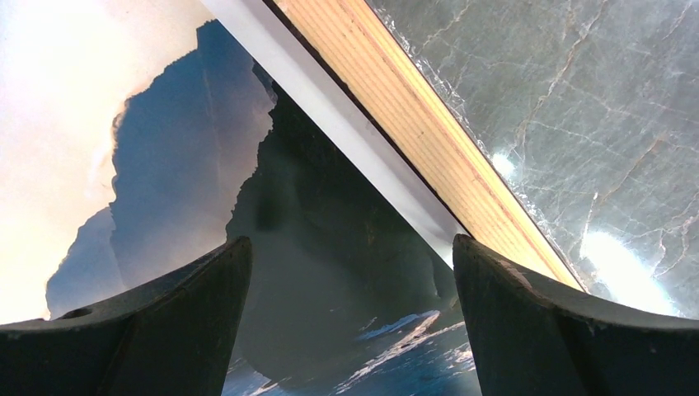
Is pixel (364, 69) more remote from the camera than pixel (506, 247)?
no
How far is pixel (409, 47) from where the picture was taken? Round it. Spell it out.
thirteen centimetres
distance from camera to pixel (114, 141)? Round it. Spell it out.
fifteen centimetres
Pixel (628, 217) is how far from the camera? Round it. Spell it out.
fifteen centimetres
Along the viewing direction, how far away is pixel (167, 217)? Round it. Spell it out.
sixteen centimetres
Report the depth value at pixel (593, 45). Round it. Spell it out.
twelve centimetres
